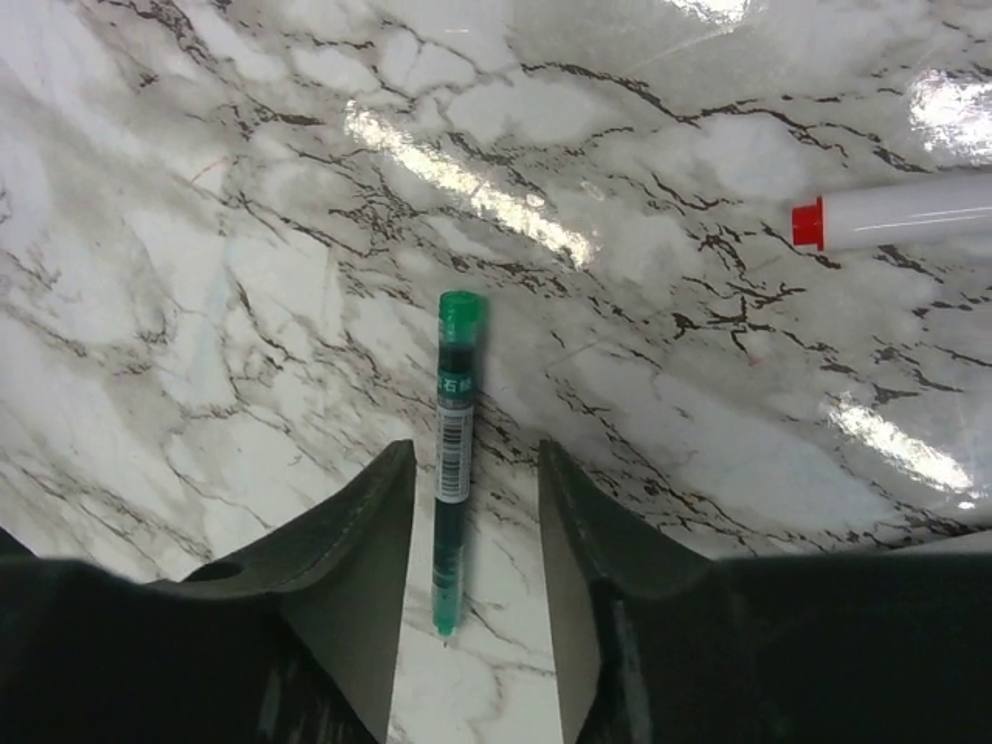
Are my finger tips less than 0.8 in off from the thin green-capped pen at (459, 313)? no
